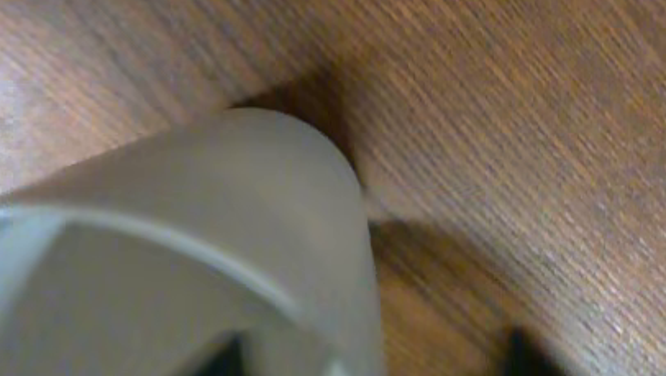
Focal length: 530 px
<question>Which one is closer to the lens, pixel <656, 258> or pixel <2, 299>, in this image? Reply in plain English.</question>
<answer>Going with pixel <2, 299>.</answer>
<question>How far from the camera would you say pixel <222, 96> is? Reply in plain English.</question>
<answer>Roughly 0.141 m.</answer>
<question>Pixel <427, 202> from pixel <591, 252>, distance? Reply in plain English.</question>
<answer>Close to 0.048 m.</answer>
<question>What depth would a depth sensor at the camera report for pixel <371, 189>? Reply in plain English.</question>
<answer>0.145 m or so.</answer>
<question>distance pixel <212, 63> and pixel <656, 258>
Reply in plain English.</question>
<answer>Straight line: 0.131 m.</answer>
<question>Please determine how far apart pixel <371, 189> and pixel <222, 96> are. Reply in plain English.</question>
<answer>It comes to 0.046 m.</answer>
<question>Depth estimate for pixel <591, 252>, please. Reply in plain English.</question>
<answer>Around 0.143 m.</answer>
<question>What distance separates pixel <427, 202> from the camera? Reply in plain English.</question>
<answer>Its depth is about 0.144 m.</answer>
